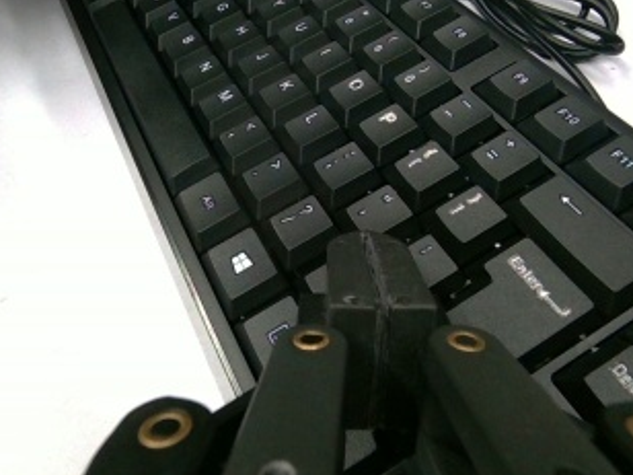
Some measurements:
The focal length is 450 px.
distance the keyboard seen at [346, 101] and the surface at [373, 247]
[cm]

6.9 cm

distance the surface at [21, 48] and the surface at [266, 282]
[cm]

19.8 cm

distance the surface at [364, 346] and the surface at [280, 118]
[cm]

9.5 cm

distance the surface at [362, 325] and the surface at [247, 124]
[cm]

9.4 cm

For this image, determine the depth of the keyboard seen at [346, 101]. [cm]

14.1 cm

